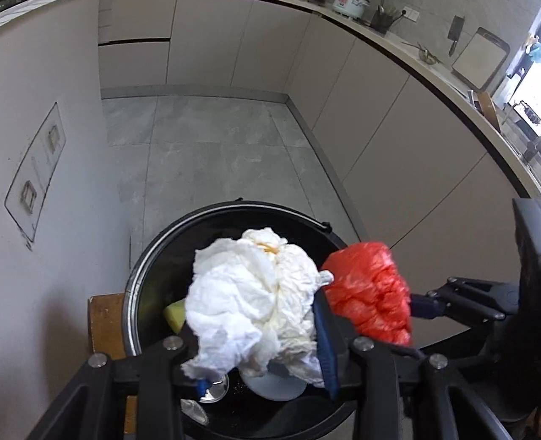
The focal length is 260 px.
Input: What's the distance from my viewpoint to point (127, 364)?
Output: 6.7 cm
Input: What's the distance from my viewpoint to point (410, 104)?
Output: 81.0 cm
Input: What's the distance from my viewpoint to point (123, 175)?
Output: 105.5 cm
Input: What's the distance from my viewpoint to point (441, 270)?
Output: 76.0 cm
Input: What's the distance from my viewpoint to point (411, 98)?
Output: 80.2 cm
Input: What's the distance from my viewpoint to point (212, 183)?
Output: 117.7 cm
Input: Compute the depth of point (168, 44) in camera coordinates.
Output: 121.0 cm
Input: How far is it from point (411, 98) over to point (212, 183)?
Output: 93.3 cm
